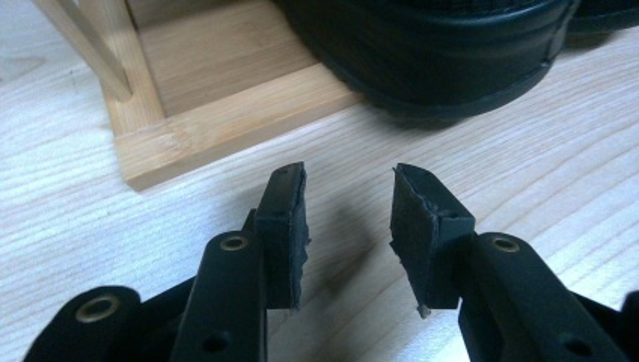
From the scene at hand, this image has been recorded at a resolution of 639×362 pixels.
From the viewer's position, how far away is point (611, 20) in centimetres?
13.2

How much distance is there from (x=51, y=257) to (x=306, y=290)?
9.1 cm

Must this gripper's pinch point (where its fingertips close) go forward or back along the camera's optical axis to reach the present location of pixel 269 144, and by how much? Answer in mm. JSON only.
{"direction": "forward", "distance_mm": 22}

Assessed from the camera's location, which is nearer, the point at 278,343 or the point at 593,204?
the point at 278,343

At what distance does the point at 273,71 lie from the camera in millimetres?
145

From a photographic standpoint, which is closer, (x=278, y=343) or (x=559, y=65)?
(x=278, y=343)

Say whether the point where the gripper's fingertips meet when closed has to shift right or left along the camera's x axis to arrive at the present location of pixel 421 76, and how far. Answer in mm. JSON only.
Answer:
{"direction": "right", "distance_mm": 24}

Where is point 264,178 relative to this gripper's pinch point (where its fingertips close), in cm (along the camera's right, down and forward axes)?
(-3.1, -0.8, 1.6)

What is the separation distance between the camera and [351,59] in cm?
12.2

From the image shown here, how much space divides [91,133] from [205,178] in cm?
5.6

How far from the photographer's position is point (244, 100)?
5.19 inches

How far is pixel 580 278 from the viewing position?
0.376 feet

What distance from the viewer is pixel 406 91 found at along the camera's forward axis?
0.373ft

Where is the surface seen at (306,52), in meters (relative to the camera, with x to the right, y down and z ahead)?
(-0.006, -0.059, 0.150)

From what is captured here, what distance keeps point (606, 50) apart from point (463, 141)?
0.097 meters

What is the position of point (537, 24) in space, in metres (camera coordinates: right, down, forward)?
(0.063, -0.046, 0.094)

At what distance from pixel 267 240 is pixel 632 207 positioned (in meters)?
0.144

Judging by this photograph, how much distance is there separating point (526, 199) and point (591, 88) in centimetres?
7.2

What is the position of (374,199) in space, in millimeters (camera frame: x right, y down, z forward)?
(21, 7, 126)

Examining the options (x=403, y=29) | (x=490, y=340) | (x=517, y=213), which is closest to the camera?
(x=490, y=340)

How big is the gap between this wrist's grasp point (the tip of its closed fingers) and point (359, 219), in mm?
13

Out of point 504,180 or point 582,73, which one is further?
point 582,73

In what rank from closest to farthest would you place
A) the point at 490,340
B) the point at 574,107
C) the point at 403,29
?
the point at 490,340 → the point at 403,29 → the point at 574,107

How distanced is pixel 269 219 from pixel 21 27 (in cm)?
18.5

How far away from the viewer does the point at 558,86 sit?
0.497 ft

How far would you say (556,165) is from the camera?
134 millimetres

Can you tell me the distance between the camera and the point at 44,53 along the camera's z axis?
0.509 ft
